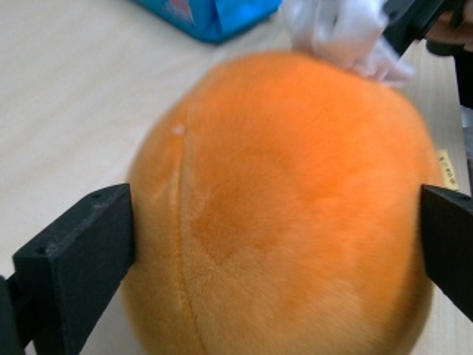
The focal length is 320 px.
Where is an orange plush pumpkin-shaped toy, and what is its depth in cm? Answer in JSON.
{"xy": [284, 164], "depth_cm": 8.6}
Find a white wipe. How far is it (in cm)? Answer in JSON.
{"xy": [336, 27], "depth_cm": 10.6}
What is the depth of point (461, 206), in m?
0.077
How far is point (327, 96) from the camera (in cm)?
10.5
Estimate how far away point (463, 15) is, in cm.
15.3
